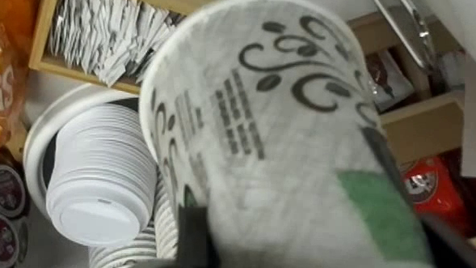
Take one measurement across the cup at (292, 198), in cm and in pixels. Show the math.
Physical size: about 5.3 cm
Edge pixels: (209, 227), (394, 163)
Apparent size = sqrt((394 - 209)^2 + (227 - 163)^2) = 196 px
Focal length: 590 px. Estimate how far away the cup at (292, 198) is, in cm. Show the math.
Depth = focal length * physical size / apparent size = 590 * 5.3 / 196 = 16.0 cm
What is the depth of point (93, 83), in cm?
48.7
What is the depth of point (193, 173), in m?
0.170
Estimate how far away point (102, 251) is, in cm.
51.4
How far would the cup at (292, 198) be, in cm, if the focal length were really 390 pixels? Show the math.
Depth = focal length * physical size / apparent size = 390 * 5.3 / 196 = 10.5 cm
